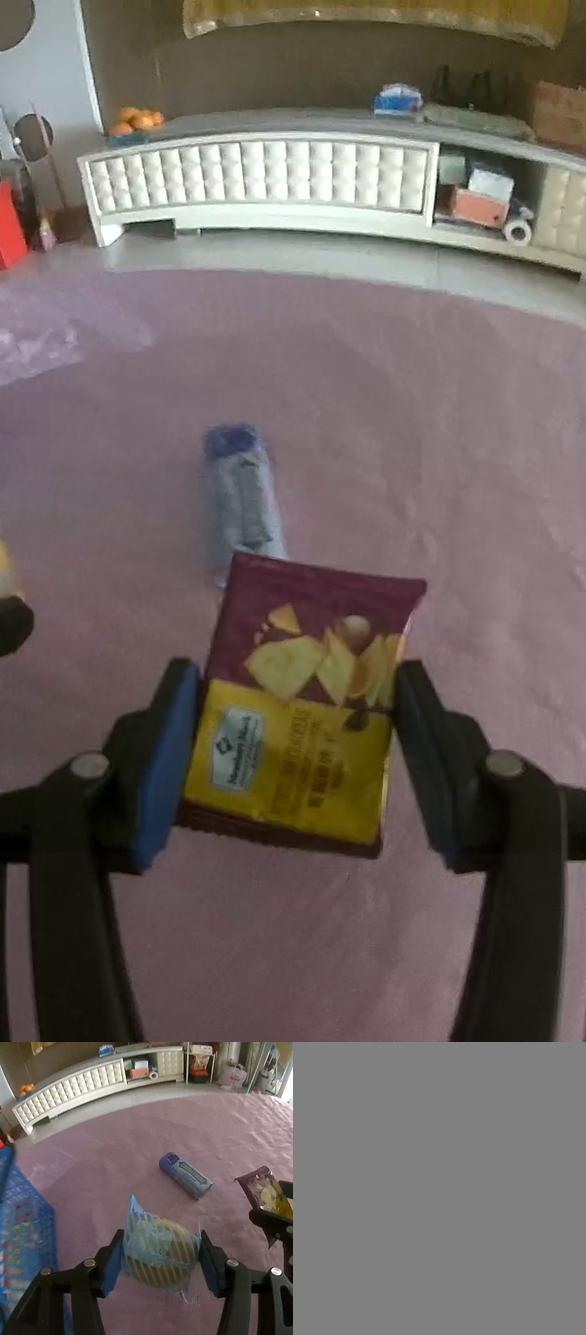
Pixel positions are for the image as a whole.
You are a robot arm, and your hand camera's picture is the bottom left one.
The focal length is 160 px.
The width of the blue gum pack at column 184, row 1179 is 3 centimeters.
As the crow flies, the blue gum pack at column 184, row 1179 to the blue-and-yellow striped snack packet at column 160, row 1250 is 12 centimeters.
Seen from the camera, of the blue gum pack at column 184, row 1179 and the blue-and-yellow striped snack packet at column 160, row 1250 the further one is the blue gum pack.
